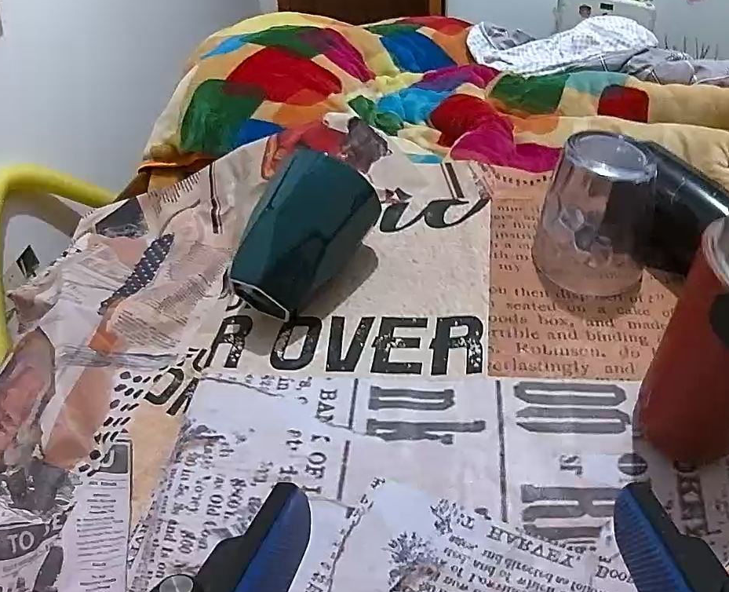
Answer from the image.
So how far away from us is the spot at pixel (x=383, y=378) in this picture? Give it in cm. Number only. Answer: 25.4
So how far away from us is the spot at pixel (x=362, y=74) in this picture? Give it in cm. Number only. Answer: 79.6
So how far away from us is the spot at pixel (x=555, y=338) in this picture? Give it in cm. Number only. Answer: 25.2
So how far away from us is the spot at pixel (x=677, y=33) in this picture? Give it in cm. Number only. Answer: 159.5
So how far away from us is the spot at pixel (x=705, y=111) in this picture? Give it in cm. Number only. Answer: 57.5
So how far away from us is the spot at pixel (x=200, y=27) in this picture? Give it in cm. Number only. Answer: 190.4
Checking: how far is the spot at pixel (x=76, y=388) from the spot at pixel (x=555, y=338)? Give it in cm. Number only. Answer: 38.7
